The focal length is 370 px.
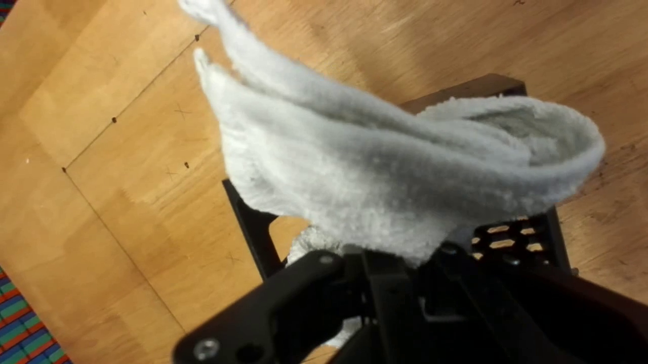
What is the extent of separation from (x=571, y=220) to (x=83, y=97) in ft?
1.42

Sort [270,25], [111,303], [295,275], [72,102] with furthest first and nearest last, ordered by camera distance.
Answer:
[111,303], [72,102], [270,25], [295,275]

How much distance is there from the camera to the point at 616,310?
0.09 metres

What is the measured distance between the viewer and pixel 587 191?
0.810 feet

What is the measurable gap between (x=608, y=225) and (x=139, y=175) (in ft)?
1.30

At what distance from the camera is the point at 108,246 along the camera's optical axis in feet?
1.37

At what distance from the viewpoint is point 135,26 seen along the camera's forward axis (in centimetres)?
32.0

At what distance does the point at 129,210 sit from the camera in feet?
1.28

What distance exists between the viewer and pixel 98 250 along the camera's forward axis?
424 mm

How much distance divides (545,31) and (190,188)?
1.013ft

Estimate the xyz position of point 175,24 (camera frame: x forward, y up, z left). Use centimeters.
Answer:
(30.7, 13.3, 12.4)

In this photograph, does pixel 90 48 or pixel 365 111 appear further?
pixel 90 48

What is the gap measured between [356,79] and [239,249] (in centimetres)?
19.5

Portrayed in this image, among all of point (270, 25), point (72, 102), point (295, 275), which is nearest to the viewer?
point (295, 275)

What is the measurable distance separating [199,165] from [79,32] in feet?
0.54

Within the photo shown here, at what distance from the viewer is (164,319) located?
423 mm

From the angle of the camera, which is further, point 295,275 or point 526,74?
point 526,74

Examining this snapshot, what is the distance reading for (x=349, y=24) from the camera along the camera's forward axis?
0.865 feet

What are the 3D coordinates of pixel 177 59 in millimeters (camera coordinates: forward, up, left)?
(317, 106, 126)

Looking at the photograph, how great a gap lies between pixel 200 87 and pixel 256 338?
0.28 m

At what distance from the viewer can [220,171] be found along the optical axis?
1.107 feet

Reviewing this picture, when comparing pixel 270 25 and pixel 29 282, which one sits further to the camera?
pixel 29 282

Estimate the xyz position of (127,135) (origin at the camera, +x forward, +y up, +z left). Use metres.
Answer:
(0.359, 0.048, 0.191)
